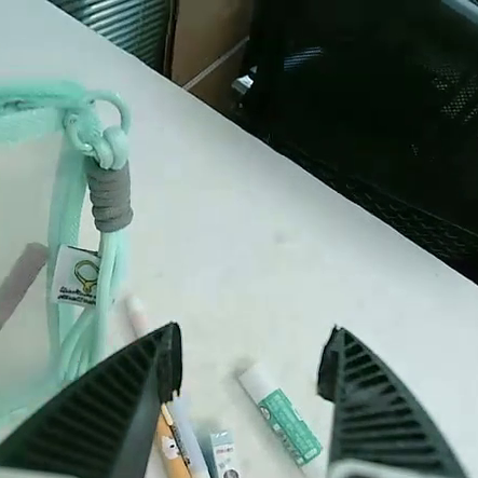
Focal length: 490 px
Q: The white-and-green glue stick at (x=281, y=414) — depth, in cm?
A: 32.1
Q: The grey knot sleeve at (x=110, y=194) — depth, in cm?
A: 18.7
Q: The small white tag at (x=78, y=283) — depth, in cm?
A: 20.5
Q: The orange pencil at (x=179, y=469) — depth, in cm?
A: 29.2
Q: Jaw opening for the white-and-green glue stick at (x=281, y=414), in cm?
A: 2.0
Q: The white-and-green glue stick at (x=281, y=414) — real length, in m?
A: 0.072
